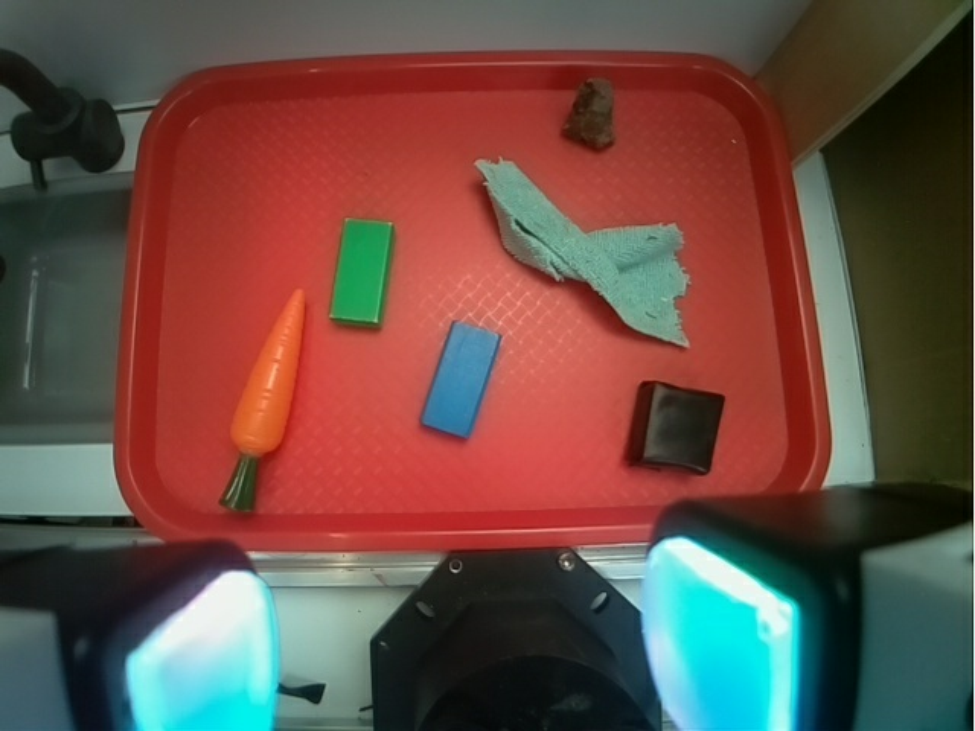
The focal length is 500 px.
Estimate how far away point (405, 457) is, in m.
0.29
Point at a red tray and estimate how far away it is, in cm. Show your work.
Position in the image: (456, 520)
Opposite edges: (123, 311), (809, 293)
Size in the image = √((809 - 123)² + (311 - 293)²) = 686 px
Real size ≈ 41.4 cm
Distance = focal length × real size / size in the image = 500 × 41.4 / 686 = 30.2 cm
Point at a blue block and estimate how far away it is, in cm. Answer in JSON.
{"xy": [462, 378], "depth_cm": 28.3}
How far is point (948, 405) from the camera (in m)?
0.25
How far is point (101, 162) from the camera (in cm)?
30.6
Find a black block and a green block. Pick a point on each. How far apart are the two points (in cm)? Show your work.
Black block: at (678, 427), depth ≈ 27.4 cm
Green block: at (363, 271), depth ≈ 29.1 cm
Gap across the image ≈ 19.7 cm
Depth gap = 29.1 - 27.4 = 1.7 cm
Straight-line distance = √(gap across the image² + depth gap²) = √(19.7² + 1.7²) = 19.8 cm
